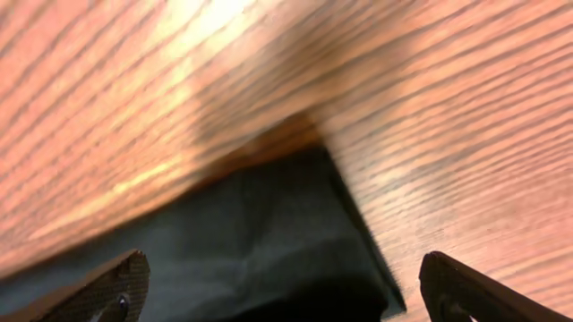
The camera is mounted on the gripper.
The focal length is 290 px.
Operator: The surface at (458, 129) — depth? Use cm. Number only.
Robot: 14.3
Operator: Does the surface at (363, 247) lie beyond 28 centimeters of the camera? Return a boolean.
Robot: false
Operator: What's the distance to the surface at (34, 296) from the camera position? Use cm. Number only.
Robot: 21.2
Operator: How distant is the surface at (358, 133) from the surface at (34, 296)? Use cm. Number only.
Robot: 25.7
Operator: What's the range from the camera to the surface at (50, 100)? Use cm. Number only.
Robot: 14.7
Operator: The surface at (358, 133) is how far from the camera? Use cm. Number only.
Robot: 14.6
